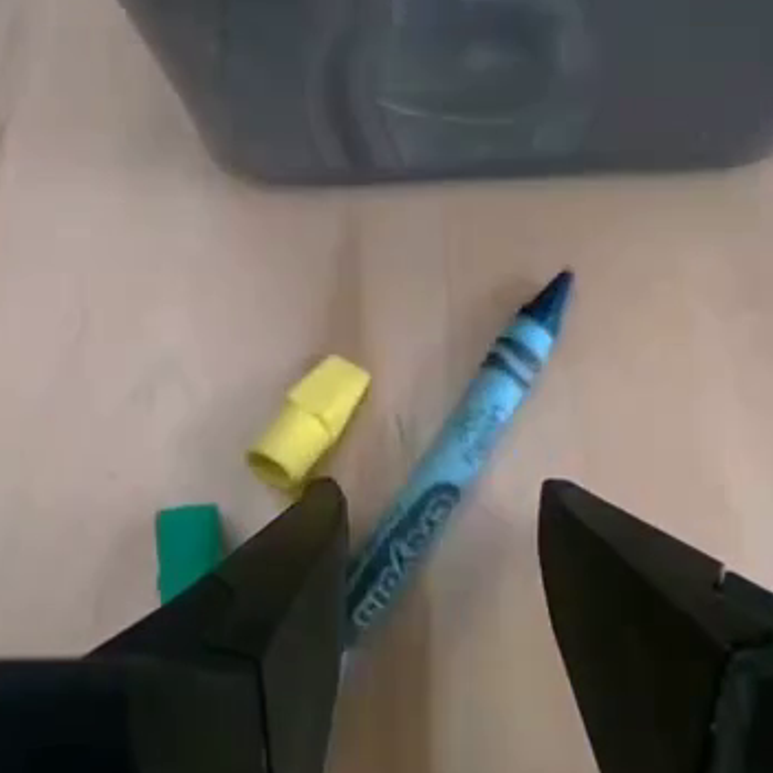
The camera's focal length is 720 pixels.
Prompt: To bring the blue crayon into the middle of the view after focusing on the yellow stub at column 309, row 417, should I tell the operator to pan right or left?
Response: Right

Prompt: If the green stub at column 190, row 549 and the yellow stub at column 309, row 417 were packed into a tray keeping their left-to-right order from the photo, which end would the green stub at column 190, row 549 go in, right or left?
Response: Left

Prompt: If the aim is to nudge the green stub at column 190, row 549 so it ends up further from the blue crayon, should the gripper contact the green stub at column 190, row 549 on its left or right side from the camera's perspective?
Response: Right

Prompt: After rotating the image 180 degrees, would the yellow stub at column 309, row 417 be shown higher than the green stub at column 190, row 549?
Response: No

